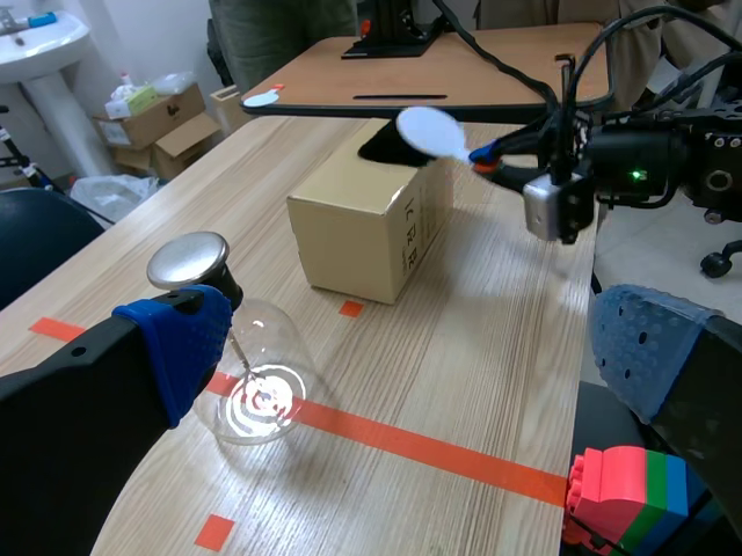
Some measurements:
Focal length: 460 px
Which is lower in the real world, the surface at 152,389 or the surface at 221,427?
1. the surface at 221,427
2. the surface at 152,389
1. the surface at 221,427
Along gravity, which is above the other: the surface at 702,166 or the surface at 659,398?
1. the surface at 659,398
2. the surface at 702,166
1. the surface at 659,398
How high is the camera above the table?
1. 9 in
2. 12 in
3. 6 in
2. 12 in
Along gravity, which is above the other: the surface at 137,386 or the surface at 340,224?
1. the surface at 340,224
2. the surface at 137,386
2. the surface at 137,386
